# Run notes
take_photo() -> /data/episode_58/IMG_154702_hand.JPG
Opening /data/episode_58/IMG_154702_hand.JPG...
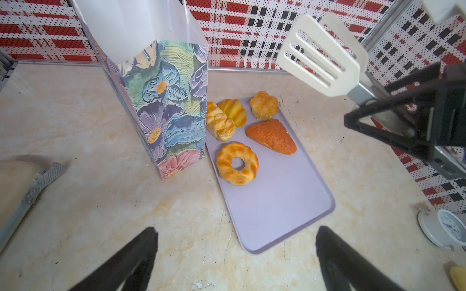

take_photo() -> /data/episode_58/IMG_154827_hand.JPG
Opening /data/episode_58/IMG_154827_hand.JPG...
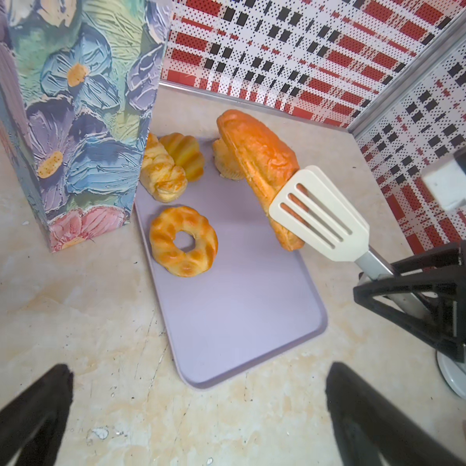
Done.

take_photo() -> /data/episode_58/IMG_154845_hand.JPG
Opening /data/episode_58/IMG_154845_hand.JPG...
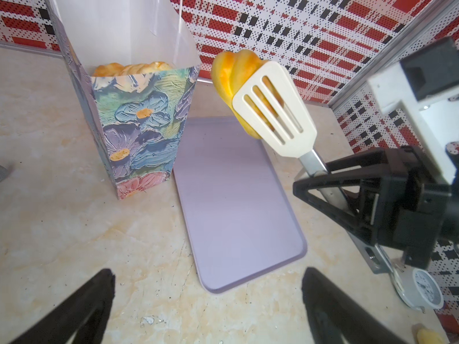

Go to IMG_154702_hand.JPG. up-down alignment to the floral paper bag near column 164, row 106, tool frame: Up by 3.2cm
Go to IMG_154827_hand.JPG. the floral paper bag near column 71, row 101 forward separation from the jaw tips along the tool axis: 14.9cm
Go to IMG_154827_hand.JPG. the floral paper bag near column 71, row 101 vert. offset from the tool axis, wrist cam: Up by 8.0cm
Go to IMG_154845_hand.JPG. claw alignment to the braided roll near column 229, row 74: Right by 2.4cm; up by 8.0cm
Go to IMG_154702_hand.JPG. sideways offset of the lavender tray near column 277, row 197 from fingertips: Right by 10.2cm
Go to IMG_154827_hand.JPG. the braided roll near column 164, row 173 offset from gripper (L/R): Left by 4.8cm
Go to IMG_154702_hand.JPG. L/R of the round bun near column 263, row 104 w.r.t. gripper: Right
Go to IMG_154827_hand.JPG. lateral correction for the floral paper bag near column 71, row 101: Left
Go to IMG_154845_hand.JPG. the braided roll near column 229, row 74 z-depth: 19.3cm
